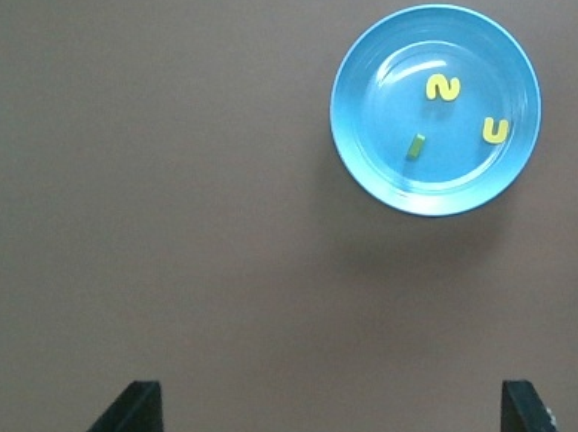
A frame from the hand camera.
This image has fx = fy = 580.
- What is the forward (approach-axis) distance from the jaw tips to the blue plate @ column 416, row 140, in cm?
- Along where the gripper points, the separation between its tips and the blue plate @ column 416, row 140 is 39.8 cm.
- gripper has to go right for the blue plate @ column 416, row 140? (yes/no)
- Yes.
